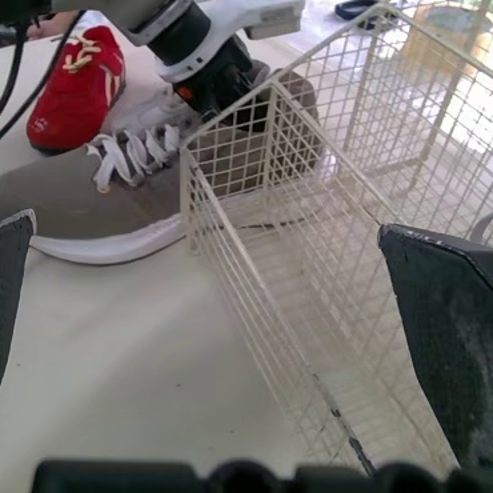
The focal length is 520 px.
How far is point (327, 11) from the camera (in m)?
0.690
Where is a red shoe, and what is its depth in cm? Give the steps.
Pixel: (76, 99)
Opposite edges: (51, 77), (109, 106)
Size in pixels = sqrt((109 - 51)^2 + (106 - 77)^2) = 65 px
Physical size ≈ 6.4 cm
Distance = focal length * physical size / size in pixels = 520 * 6.4 / 65 = 51.2 cm
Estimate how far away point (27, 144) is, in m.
0.518
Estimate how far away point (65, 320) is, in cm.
36.2
